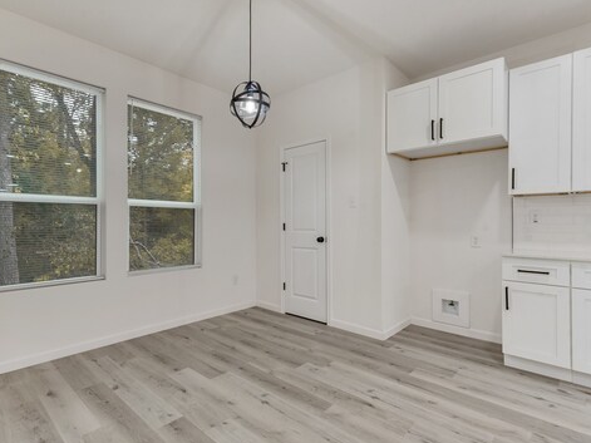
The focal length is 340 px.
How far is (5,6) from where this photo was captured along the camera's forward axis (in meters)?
2.42

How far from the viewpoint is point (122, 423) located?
6.18 ft

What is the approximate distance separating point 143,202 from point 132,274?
0.74 metres

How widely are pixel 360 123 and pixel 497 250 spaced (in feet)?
6.00

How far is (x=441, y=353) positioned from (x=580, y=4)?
2.96 metres

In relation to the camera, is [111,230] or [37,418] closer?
[37,418]

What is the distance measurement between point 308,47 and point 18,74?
2.51 metres

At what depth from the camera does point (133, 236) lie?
3326 mm

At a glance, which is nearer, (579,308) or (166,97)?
(579,308)

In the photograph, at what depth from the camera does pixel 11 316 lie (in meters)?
2.44

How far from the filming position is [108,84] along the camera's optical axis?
10.1 feet

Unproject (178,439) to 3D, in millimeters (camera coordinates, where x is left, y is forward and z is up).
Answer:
(646, 1783, -1196)

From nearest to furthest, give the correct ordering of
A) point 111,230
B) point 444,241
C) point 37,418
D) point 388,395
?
1. point 37,418
2. point 388,395
3. point 111,230
4. point 444,241

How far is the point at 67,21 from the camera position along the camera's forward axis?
265cm

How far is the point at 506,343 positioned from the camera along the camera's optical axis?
115 inches

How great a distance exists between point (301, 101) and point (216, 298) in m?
2.64

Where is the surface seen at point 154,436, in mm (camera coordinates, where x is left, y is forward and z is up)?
(789, 1799, -1195)

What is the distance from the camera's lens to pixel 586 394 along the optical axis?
2.55 meters

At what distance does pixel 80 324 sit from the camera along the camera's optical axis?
2.86 m

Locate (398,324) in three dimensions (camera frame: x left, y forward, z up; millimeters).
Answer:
(-1069, 3737, -1099)

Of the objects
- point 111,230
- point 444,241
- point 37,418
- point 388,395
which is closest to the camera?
point 37,418

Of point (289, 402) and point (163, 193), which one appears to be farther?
point (163, 193)

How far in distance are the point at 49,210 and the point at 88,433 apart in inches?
72.7
